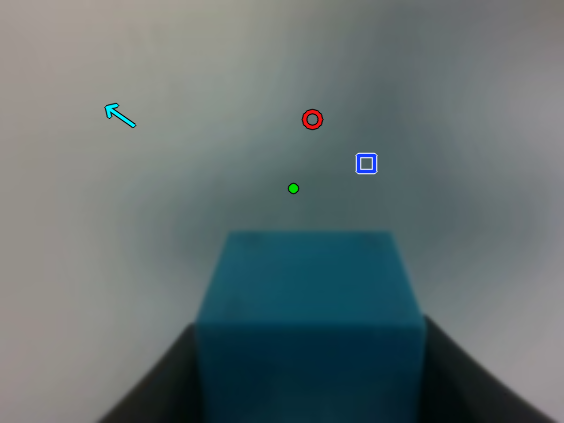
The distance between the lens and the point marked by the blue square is 7.5 in.
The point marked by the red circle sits 7.1 in from the camera.
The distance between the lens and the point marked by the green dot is 7.5 in.
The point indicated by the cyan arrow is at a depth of 6.7 in.
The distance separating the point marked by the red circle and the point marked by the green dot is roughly 1.0 in.
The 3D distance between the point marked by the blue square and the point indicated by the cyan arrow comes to 3.5 in.
